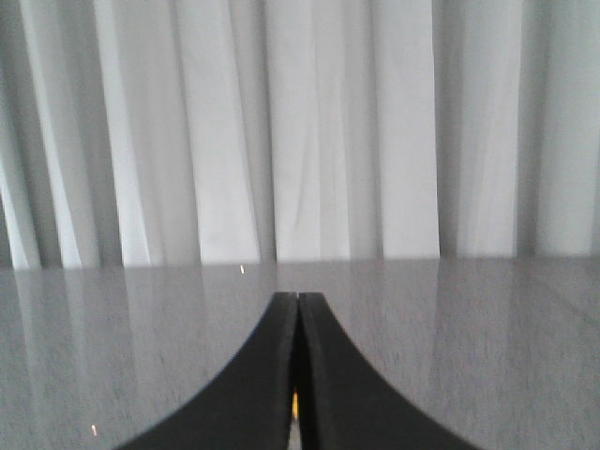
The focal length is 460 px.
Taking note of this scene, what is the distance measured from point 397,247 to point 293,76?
0.332 m

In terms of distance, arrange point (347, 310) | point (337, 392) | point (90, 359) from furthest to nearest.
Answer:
1. point (347, 310)
2. point (90, 359)
3. point (337, 392)

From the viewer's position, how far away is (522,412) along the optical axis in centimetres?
38.9

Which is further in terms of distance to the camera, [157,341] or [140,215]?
[140,215]

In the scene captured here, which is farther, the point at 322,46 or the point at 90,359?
the point at 322,46

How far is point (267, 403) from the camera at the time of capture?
2.66 inches

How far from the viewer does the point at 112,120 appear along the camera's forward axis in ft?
2.431

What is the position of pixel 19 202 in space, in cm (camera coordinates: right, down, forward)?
(-45.4, -2.0, 76.3)

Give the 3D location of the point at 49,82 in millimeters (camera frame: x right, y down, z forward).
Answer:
(-381, -202, 716)

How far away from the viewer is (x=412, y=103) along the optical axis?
28.74 inches

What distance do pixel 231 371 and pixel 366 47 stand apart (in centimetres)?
71.3

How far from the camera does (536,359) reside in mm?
467

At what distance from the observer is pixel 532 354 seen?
0.475m

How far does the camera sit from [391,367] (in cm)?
46.0

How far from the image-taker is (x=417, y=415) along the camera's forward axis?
0.210ft

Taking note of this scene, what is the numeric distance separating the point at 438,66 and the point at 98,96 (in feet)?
1.795

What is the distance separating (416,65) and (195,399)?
2.370 feet

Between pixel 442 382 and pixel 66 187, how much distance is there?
2.099ft

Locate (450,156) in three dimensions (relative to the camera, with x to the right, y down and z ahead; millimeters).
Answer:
(255, -97, 770)

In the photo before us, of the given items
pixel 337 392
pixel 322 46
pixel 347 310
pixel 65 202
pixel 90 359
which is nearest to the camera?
pixel 337 392

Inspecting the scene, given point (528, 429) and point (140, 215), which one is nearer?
point (528, 429)

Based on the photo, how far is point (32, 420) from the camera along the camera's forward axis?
1.304 feet

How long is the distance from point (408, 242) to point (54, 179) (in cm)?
59.3
